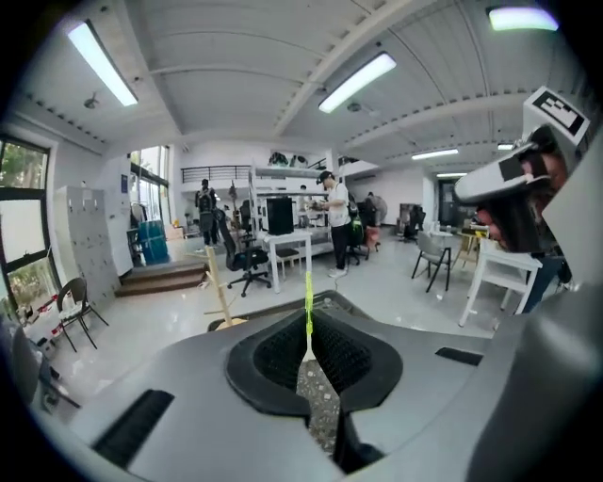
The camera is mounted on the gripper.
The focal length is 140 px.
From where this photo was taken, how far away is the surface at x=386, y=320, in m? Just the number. 1.275
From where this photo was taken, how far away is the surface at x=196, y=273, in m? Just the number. 2.188
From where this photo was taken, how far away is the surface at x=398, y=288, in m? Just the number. 1.802
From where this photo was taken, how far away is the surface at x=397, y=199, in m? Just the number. 5.088
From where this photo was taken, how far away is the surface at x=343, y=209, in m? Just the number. 2.150
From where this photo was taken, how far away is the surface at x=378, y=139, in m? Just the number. 2.958
